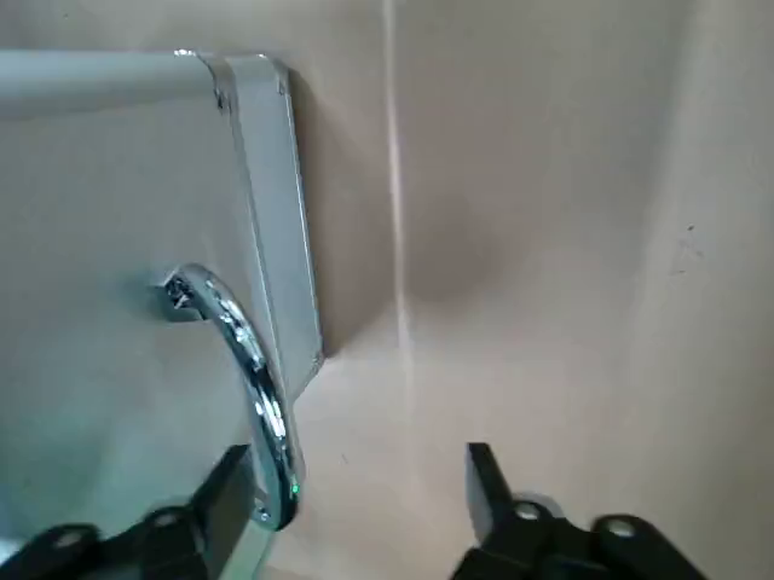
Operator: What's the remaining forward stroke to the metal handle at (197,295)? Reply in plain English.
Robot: Looking down the gripper's axis, the fingertips are behind the metal handle at (197,295) by 4 centimetres.
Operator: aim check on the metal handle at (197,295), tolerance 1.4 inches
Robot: No.
